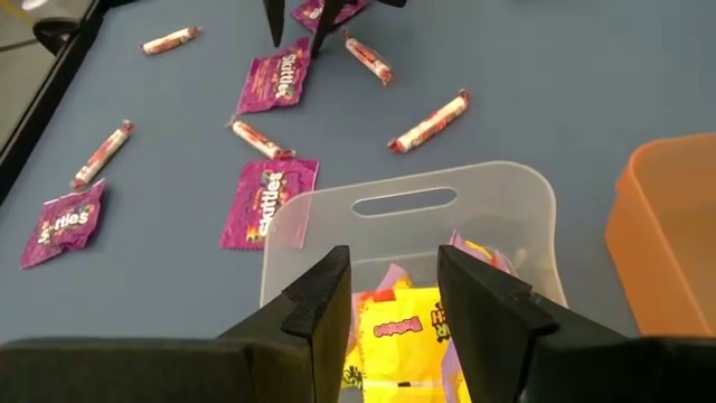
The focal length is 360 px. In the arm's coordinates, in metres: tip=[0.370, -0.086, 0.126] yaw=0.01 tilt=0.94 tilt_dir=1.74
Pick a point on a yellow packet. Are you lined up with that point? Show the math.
Yellow packet: pixel (404, 334)
Where the gripper would land if lowered straight down: (417, 333)
Offset right in the image ≈ -0.006 m
Offset up in the image ≈ 0.000 m
Image right, in the arm's axes = (cos(yaw), sin(yaw)) = (cos(0.01), sin(0.01)) = (1.000, 0.010)
Image up, in the arm's axes = (-sin(yaw), cos(yaw)) = (-0.010, 1.000)
Move = offset right × image right + offset up × image up = -0.006 × (1.000, 0.010) + 0.000 × (-0.010, 1.000) = (-0.006, 0.000) m
Target = tip + move = (0.370, -0.086) + (-0.006, 0.000) = (0.364, -0.086) m
Distance to move = √((-0.006)² + 0.000²) = 0.006 m
Lined up (within 0.02 m)? 0.006 < 0.02, so yes
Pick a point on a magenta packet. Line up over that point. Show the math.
Magenta packet: pixel (272, 90)
Where the gripper would land if lowered straight down: (417, 333)
Offset right in the image ≈ -0.126 m
Offset up in the image ≈ 0.248 m
Image right, in the arm's axes = (cos(yaw), sin(yaw)) = (cos(0.01), sin(0.01)) = (1.000, 0.010)
Image up, in the arm's axes = (-sin(yaw), cos(yaw)) = (-0.010, 1.000)
Move = offset right × image right + offset up × image up = -0.126 × (1.000, 0.010) + 0.248 × (-0.010, 1.000) = (-0.128, 0.247) m
Target = tip + move = (0.370, -0.086) + (-0.128, 0.247) = (0.242, 0.161) m
Distance to move = √((-0.128)² + 0.247²) = 0.278 m
Lined up before the move (within 0.02 m)? 0.278 ≥ 0.02, so no
